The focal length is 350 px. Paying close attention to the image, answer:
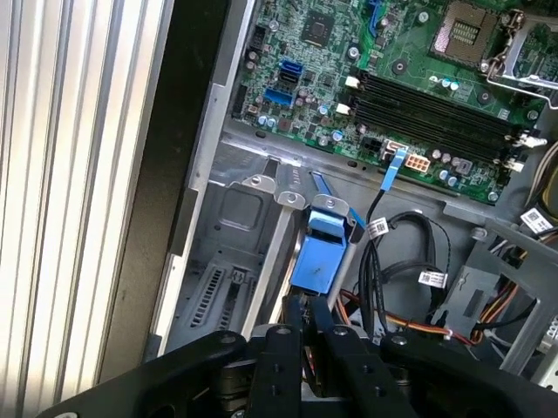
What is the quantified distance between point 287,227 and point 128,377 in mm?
98

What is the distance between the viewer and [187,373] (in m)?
0.095

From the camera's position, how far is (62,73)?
299 millimetres

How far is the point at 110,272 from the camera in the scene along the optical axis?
351 millimetres

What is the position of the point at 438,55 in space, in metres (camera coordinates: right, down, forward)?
(0.126, -0.126, 0.272)

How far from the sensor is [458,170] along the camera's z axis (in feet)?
0.955

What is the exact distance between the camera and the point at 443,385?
0.094 m

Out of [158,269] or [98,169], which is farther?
[98,169]

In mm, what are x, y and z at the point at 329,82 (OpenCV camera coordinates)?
(40, -107, 279)

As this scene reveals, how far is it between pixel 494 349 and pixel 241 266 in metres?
0.229

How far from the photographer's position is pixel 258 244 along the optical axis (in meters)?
0.337

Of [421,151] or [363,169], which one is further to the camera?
[363,169]

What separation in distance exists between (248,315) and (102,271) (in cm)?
23.6

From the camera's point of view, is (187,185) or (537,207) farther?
(537,207)

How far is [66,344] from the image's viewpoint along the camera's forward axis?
37.6 cm

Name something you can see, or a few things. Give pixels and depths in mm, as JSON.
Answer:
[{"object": "blue bracket", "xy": [320, 253], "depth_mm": 168}]

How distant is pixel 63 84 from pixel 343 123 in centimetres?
24.9

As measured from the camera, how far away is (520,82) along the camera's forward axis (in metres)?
0.268
